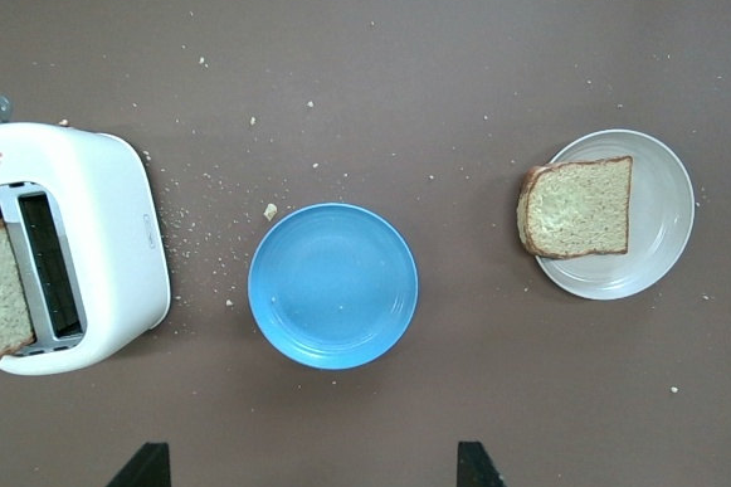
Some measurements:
Operator: How close are the fingertips to the toaster at (69, 193), distance-wise in inches?
Robot: 14.0
Operator: Quick sanity check: is the blue plate at (332, 282) closer than 10 inches to the end effector tips? Yes or no?
Robot: no
